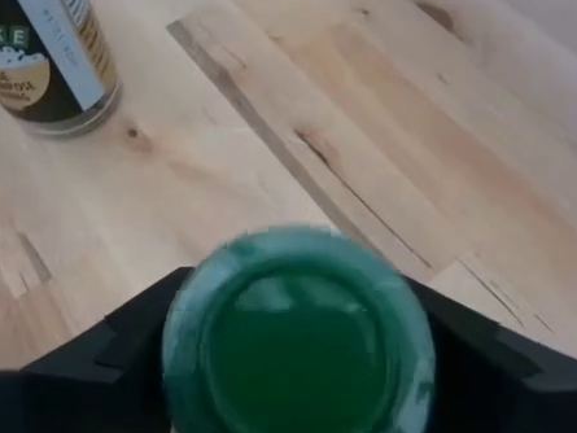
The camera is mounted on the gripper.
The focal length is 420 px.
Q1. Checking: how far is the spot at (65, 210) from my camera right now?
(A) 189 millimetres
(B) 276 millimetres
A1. (A) 189 millimetres

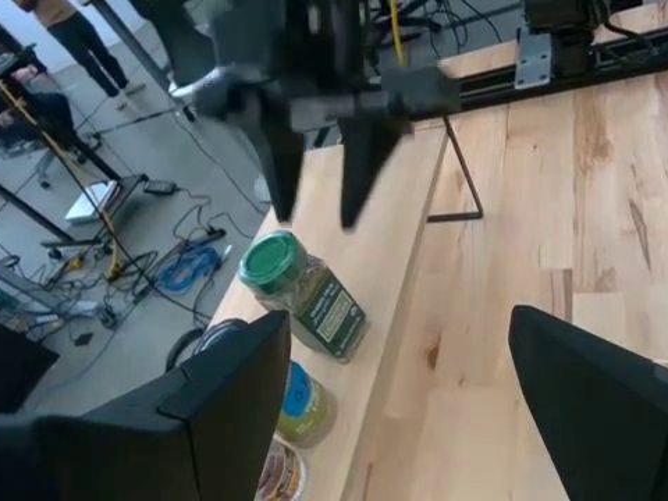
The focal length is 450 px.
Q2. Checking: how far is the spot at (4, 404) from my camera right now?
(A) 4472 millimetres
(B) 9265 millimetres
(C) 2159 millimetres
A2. (C) 2159 millimetres

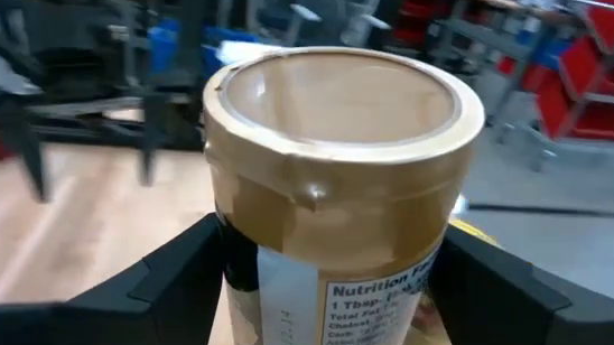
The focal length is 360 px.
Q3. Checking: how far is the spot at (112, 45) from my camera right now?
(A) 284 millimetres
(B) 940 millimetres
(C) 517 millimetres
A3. (A) 284 millimetres

